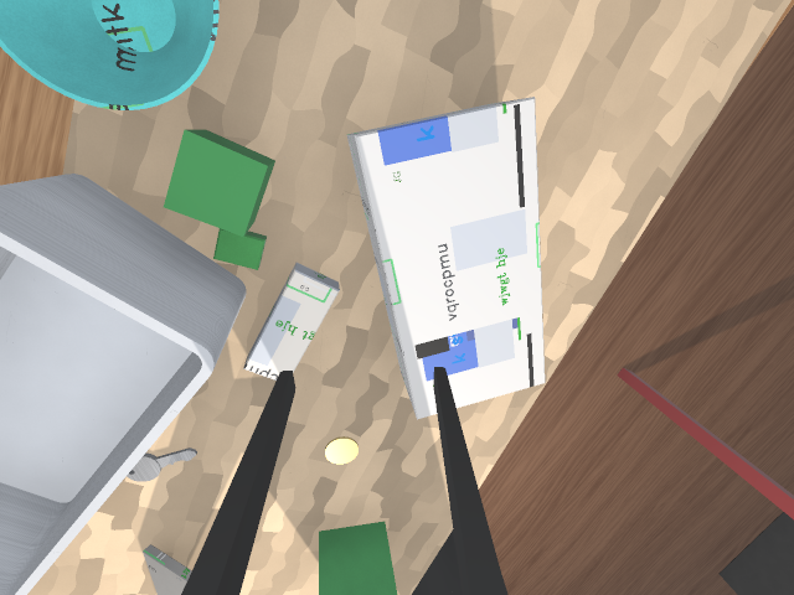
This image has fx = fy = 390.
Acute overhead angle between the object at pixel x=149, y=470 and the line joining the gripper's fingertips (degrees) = 1
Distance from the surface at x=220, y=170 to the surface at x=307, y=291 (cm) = 7.8
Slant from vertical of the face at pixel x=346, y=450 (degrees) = 90
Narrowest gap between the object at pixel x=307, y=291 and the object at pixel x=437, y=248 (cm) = 2.5
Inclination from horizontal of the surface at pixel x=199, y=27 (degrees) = 56
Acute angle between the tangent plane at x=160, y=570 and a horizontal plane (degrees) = 35
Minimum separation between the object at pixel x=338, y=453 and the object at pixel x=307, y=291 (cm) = 6.7
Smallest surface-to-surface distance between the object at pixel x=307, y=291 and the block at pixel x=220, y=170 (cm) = 3.2
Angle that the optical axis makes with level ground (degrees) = 65
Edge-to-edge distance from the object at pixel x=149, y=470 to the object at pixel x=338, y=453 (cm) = 8.7
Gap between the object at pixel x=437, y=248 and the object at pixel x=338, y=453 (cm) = 6.6
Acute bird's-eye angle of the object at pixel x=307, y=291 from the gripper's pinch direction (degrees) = 58
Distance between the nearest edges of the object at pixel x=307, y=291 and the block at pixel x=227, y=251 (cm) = 1.7
